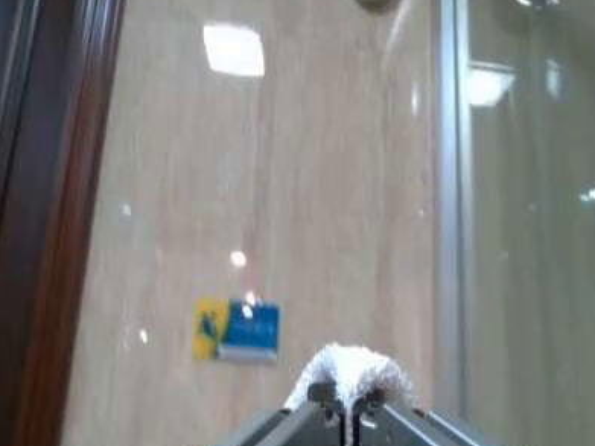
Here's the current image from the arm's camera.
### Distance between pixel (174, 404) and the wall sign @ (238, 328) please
Measured in 3D, the distance from pixel (174, 404) to the wall sign @ (238, 328) is 4.4 inches.

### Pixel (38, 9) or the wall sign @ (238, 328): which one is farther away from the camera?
Seen from the camera, of pixel (38, 9) and the wall sign @ (238, 328) the further one is pixel (38, 9).

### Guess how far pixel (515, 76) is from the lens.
The depth of pixel (515, 76) is 28.4 inches.

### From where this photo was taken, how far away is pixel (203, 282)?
Pixel (203, 282) appears at a camera distance of 27.3 inches.

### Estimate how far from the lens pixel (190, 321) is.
The depth of pixel (190, 321) is 26.8 inches.

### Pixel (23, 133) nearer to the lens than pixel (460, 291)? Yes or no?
no

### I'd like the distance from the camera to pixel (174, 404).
Pixel (174, 404) has a depth from the camera of 25.8 inches.

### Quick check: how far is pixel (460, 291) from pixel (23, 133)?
The real-world distance between pixel (460, 291) and pixel (23, 133) is approximately 28.6 inches.

